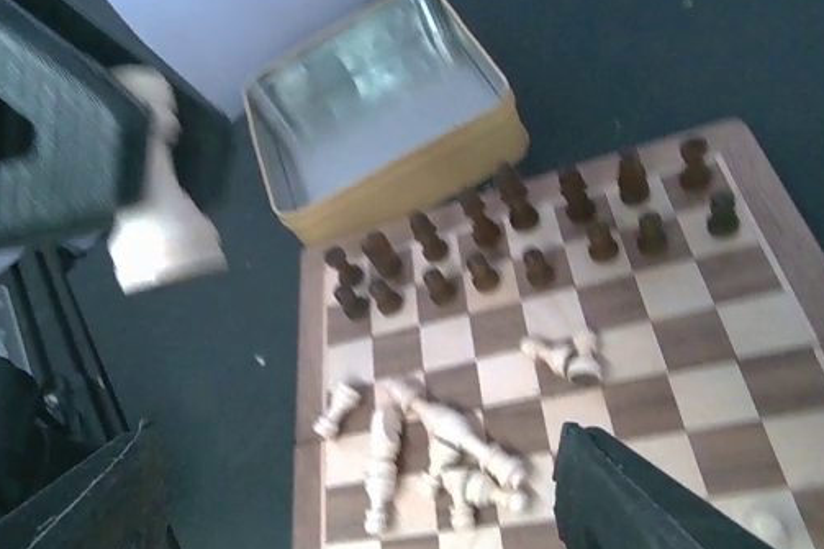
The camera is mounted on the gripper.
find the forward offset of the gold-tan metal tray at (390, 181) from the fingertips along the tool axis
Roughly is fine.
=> around 0.34 metres
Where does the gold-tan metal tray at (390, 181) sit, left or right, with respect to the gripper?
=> right
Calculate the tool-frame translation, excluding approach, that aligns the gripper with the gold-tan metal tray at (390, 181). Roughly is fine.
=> right: 0.02 metres; down: 0.08 metres
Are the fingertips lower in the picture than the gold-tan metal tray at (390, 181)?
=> yes
